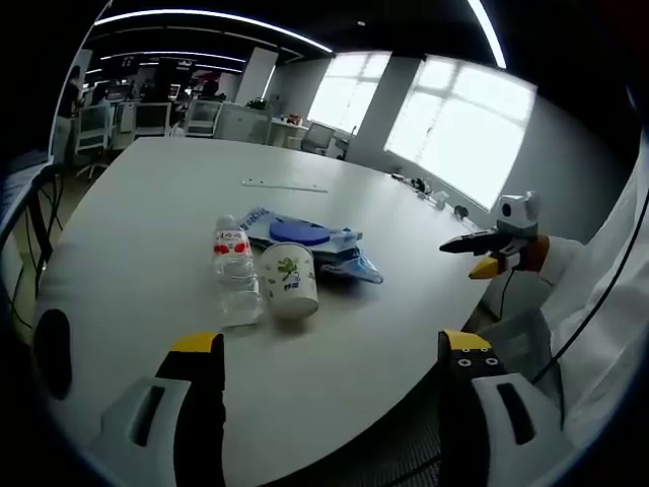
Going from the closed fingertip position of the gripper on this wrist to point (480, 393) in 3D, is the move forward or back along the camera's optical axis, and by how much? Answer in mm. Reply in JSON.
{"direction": "back", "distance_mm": 81}

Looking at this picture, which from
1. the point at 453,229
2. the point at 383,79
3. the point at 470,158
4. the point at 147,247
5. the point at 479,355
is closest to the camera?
the point at 479,355

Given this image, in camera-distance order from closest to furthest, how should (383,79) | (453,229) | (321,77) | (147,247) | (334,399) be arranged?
(334,399) < (147,247) < (453,229) < (383,79) < (321,77)

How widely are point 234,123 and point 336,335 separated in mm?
1731

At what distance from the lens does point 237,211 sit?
1.359 feet

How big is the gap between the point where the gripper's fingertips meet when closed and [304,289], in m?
0.111

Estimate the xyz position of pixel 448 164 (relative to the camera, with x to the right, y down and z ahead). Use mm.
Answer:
(1442, -936, 2222)

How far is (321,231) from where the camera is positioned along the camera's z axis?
37.9cm

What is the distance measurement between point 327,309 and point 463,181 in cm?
253.6

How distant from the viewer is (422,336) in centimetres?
30.1

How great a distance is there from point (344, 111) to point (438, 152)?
2050 millimetres

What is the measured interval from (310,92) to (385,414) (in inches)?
210.50

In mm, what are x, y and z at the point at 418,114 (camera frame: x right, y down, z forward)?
(1204, -1755, 2403)

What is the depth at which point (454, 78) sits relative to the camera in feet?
6.112

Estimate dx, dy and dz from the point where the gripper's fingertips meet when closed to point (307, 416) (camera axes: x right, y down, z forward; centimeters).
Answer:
(-2.0, 12.0, 3.1)

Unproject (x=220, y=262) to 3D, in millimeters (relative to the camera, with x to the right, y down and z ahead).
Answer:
(-129, 24, 225)

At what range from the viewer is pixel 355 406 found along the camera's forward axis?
178mm

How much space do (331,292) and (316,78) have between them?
5.222 m

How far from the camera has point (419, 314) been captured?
0.347 metres

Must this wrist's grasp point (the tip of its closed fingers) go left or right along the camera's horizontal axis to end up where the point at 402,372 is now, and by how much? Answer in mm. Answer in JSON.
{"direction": "right", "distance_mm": 96}

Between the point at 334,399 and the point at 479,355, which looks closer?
the point at 479,355

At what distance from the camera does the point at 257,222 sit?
1.249 feet

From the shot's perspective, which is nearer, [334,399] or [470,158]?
[334,399]

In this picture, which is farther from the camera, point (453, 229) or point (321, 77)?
point (321, 77)

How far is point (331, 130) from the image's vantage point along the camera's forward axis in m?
2.980

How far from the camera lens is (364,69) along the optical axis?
295.2 cm

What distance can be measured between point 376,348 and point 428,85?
10.772 ft
